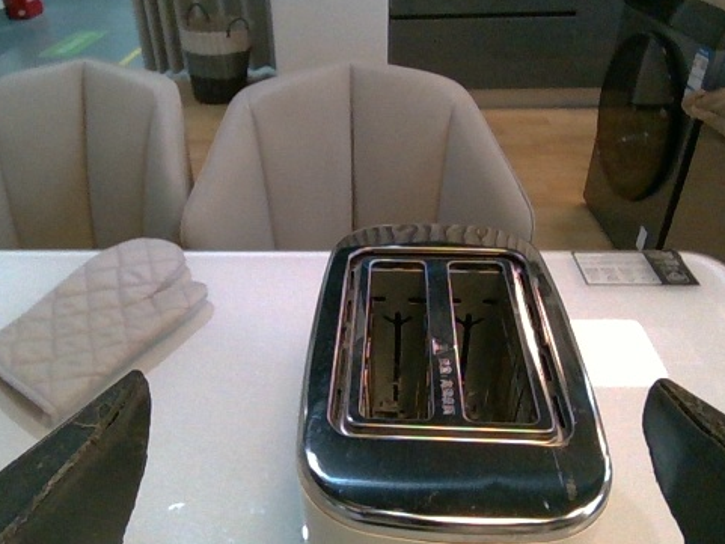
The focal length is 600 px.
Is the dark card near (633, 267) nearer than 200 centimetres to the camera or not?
Yes
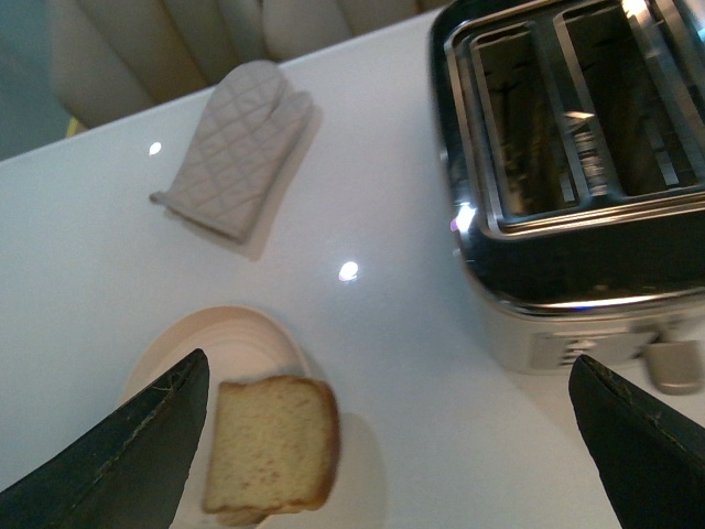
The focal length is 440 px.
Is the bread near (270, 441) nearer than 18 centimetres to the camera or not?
No
